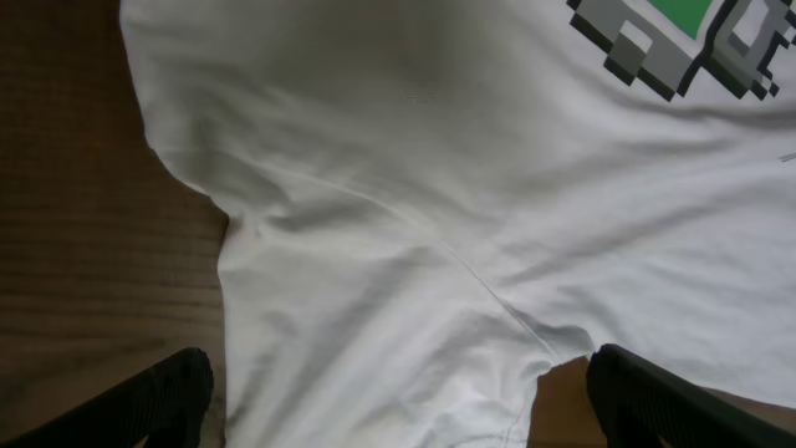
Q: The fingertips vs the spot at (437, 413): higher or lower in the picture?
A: Higher
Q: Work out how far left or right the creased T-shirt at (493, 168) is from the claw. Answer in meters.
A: Right 0.044 m
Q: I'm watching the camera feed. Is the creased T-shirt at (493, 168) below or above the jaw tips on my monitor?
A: Above
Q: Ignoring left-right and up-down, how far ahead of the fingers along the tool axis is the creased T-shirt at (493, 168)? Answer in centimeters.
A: 11.3 cm
